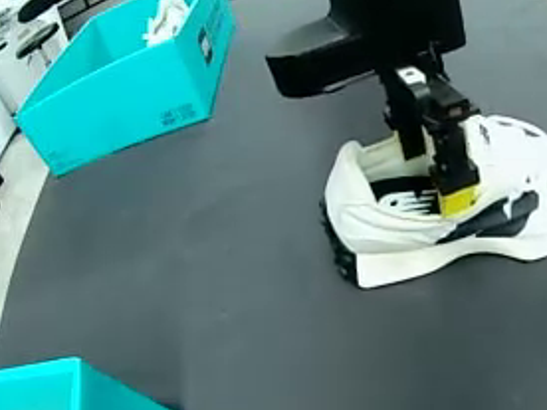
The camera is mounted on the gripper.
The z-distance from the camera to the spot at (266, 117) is 56 centimeters.
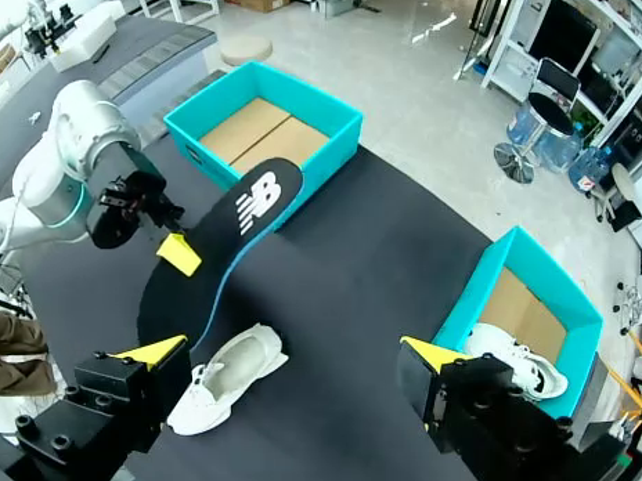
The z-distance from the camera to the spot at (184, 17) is 251 centimeters.
